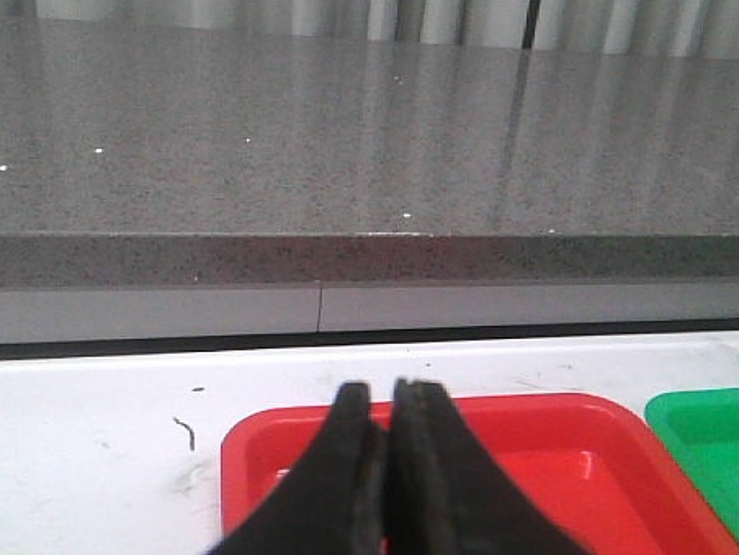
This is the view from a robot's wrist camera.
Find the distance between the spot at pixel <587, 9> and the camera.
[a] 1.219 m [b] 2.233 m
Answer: [a]
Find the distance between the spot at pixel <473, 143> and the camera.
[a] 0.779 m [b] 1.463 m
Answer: [a]
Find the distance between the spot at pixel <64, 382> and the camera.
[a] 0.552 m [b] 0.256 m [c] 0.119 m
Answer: [a]
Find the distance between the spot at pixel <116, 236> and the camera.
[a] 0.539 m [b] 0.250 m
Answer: [a]
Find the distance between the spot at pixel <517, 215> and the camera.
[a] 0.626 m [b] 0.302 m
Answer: [a]
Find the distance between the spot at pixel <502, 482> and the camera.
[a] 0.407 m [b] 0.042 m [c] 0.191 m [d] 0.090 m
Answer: [d]
